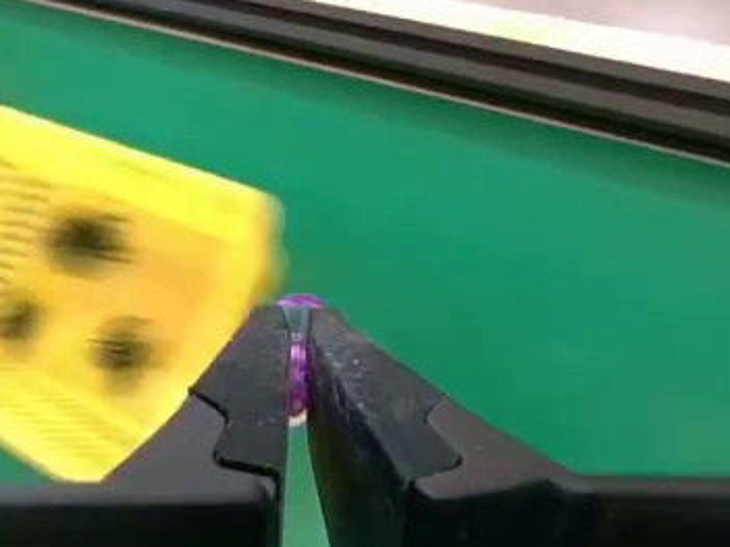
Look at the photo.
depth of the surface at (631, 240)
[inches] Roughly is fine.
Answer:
About 10 in.
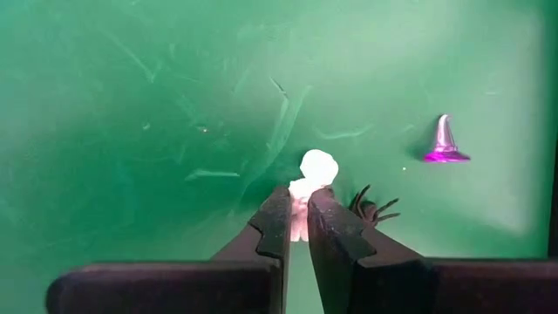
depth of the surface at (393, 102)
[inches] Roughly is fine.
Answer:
About 5 in.
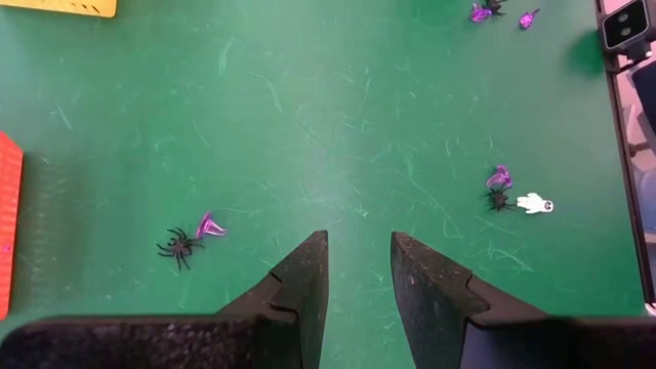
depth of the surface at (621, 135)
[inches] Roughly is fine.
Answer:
About 15 in.
